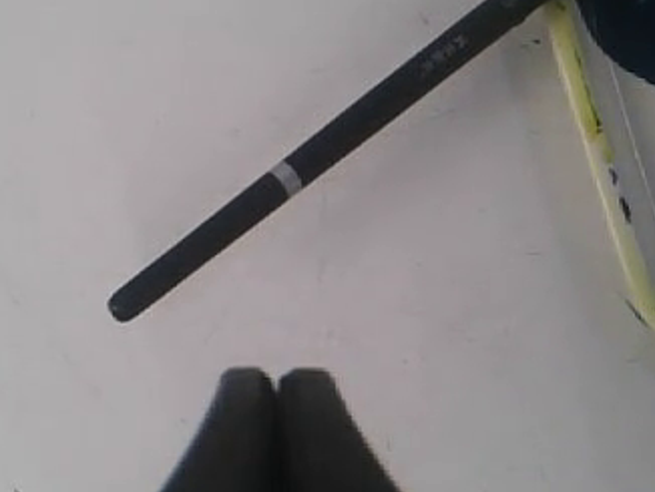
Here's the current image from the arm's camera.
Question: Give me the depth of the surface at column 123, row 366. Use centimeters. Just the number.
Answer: 27.8

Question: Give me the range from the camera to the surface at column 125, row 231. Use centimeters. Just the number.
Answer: 27.9

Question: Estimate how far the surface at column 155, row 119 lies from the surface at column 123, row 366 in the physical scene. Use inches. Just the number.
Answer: 2.8

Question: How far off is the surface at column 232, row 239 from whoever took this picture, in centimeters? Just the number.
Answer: 26.1

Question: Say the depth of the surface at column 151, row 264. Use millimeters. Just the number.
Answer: 257

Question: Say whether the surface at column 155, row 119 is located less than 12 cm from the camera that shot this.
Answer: No

